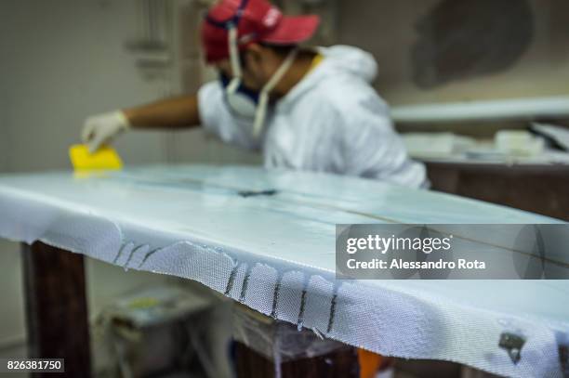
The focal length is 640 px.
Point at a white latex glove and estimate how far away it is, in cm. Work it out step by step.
Location: (103, 129)
Endpoints: (83, 140), (125, 117)
Apparent size = sqrt((125 - 83)**2 + (140 - 117)**2) = 48 px
True size ~ 11.0 cm
Distance = focal length * true size / apparent size = 640 * 11.0 / 48 = 146.7 cm
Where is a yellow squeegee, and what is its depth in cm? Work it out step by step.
Location: (94, 159)
Endpoints: (69, 156), (122, 162)
Apparent size = sqrt((122 - 69)**2 + (162 - 156)**2) = 53 px
True size ~ 11.7 cm
Distance = focal length * true size / apparent size = 640 * 11.7 / 53 = 141.3 cm
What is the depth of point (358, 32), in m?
1.780
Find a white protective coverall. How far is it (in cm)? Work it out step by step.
Location: (323, 123)
Endpoints: (198, 103), (423, 166)
Apparent size = sqrt((423 - 198)**2 + (166 - 103)**2) = 234 px
True size ~ 48.1 cm
Distance = focal length * true size / apparent size = 640 * 48.1 / 234 = 131.6 cm
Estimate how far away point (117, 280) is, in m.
1.736
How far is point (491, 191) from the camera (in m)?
1.310
